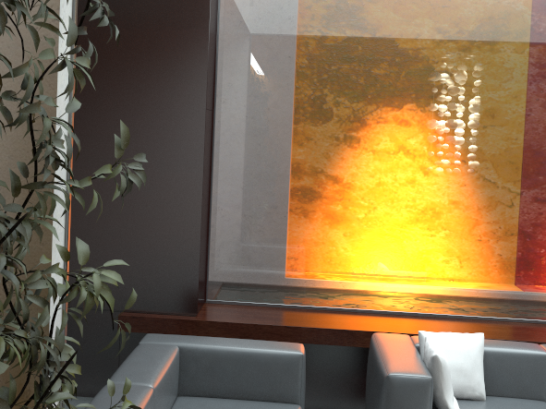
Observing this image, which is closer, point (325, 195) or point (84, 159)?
point (84, 159)

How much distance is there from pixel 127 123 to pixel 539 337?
3020 millimetres

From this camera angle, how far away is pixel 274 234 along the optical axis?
19.3 ft

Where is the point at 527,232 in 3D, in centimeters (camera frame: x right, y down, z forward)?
(177, 19, 582)

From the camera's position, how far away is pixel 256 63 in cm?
580

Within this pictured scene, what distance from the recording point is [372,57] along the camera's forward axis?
5765 mm

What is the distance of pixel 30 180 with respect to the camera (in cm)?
221

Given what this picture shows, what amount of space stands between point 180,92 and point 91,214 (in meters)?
1.01

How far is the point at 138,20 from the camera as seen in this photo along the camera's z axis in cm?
533

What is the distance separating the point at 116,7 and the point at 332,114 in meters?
1.66

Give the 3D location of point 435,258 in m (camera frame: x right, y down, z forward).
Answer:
(1.14, 0.38, 5.85)

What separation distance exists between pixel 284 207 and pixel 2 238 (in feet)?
13.9

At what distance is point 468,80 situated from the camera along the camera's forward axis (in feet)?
18.9

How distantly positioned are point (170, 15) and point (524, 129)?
256 centimetres

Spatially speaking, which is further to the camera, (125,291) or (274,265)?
(274,265)

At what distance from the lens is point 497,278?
5845mm

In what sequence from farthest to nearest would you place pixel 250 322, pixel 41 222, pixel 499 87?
pixel 499 87 > pixel 250 322 > pixel 41 222

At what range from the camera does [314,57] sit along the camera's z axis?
5.78m

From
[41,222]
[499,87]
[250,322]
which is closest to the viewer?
[41,222]

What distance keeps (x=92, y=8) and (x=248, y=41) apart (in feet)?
12.5

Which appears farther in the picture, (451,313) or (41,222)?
(451,313)

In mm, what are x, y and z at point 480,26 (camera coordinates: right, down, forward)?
(1436, -1235, 5722)

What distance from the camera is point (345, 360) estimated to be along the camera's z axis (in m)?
5.46
